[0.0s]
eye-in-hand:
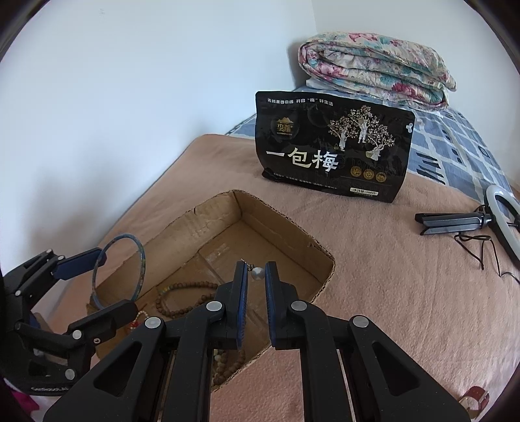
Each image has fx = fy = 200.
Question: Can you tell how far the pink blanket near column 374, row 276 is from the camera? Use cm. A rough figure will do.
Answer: 21

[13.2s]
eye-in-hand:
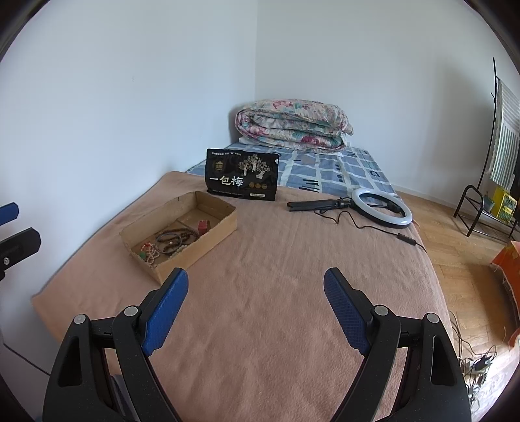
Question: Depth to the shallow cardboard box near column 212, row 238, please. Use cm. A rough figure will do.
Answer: 43

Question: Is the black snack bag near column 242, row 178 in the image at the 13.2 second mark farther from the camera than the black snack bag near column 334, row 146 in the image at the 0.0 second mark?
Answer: Yes.

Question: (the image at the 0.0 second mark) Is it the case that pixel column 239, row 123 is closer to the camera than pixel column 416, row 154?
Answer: No.

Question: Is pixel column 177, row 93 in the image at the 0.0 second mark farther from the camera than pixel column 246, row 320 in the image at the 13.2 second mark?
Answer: Yes.

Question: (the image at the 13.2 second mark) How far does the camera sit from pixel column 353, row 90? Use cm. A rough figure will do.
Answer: 123

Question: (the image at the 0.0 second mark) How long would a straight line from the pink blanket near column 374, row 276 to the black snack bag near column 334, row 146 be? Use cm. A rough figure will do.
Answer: 18

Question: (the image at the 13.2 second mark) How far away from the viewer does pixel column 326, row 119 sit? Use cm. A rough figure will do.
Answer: 102

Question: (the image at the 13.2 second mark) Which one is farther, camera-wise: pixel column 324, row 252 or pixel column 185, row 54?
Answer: pixel column 185, row 54

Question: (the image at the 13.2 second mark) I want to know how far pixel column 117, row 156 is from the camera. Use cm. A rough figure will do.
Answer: 51

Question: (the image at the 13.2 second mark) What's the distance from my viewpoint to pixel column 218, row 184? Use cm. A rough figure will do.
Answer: 64

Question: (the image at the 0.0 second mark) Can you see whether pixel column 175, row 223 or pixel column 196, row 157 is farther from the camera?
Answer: pixel column 196, row 157

